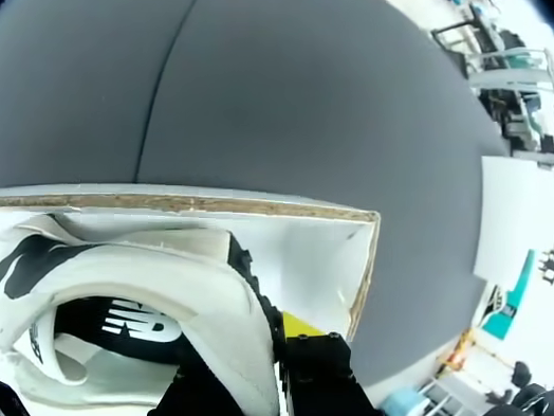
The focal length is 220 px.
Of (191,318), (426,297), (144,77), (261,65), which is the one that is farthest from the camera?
(426,297)

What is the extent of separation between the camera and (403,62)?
231 mm

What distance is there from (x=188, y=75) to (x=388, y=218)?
0.829 feet

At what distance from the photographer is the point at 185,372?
6.2 centimetres

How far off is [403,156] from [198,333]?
277 millimetres

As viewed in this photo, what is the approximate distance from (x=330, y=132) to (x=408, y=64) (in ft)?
0.68

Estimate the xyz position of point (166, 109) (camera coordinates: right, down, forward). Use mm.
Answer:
(-86, -80, 150)

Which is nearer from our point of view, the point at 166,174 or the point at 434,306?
the point at 166,174

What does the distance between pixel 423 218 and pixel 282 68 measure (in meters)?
0.26

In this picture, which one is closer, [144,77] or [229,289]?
[229,289]

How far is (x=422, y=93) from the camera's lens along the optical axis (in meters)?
0.25

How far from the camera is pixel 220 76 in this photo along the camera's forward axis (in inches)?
6.34

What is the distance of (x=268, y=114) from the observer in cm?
17.9

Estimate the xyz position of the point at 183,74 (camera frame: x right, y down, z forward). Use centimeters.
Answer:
(-7.5, -11.3, 15.0)

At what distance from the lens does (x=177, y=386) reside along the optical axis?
0.05m

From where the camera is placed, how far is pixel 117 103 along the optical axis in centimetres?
13.4

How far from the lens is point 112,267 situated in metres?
0.06

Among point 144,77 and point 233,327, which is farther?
point 144,77

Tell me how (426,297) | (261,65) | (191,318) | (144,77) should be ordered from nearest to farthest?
(191,318) < (144,77) < (261,65) < (426,297)

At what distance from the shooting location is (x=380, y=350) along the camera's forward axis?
28.2 cm

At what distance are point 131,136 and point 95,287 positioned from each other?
0.427 feet

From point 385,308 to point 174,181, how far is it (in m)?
0.30

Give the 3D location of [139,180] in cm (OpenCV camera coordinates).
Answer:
(-10.6, -2.4, 14.9)
